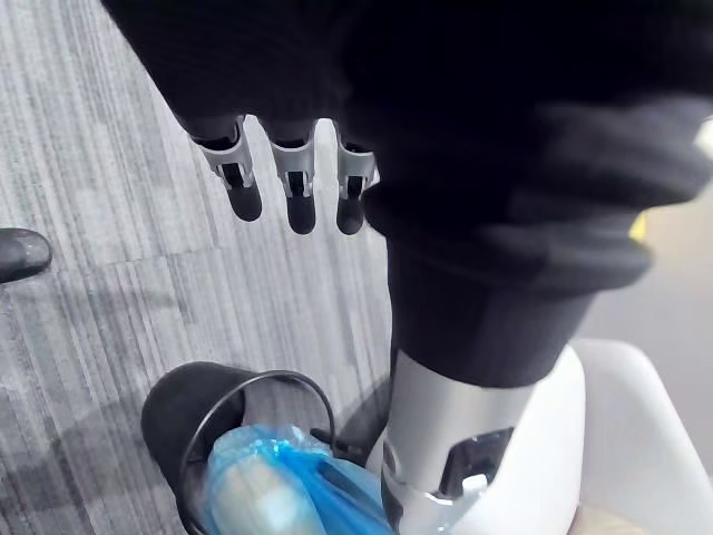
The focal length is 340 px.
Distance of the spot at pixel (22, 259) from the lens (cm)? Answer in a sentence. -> The camera sees the spot at pixel (22, 259) at a depth of 41.3 centimeters.
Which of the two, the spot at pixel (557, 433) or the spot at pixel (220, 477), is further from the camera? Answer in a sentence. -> Comparing how far the spot at pixel (557, 433) and the spot at pixel (220, 477) are from the camera, the farther is the spot at pixel (557, 433).
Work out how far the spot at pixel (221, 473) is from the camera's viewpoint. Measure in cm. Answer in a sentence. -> The spot at pixel (221, 473) lies at roughly 31.0 centimeters from the camera.
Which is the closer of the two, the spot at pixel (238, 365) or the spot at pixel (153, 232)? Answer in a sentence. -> Looking at the spot at pixel (238, 365) and the spot at pixel (153, 232), what sits nearer the lens is the spot at pixel (153, 232).
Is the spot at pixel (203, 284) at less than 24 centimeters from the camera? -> Nope
